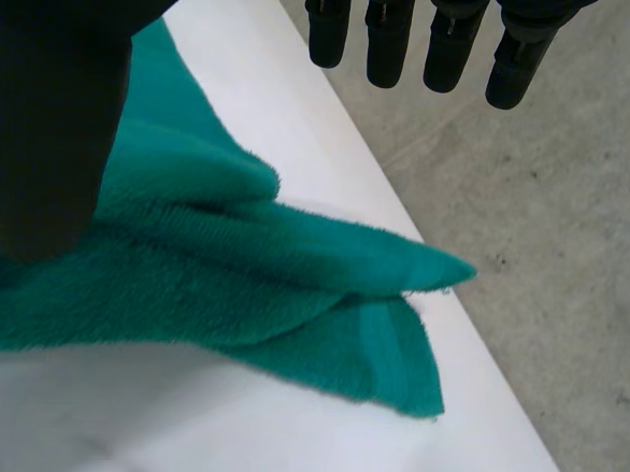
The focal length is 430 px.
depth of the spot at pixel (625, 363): 49 centimetres
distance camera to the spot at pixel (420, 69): 62 centimetres
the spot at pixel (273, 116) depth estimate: 46 centimetres
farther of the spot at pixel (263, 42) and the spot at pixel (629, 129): the spot at pixel (263, 42)
